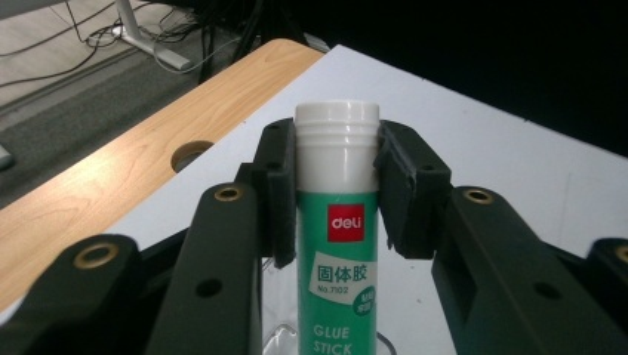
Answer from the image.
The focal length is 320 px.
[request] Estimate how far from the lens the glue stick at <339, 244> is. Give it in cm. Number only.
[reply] 9.5
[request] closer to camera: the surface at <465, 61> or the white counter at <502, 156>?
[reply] white counter at <502, 156>
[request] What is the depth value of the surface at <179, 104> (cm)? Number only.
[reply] 36.2
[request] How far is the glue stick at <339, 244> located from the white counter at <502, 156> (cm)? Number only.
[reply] 29.9
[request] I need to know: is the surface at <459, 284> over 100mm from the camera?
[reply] nope
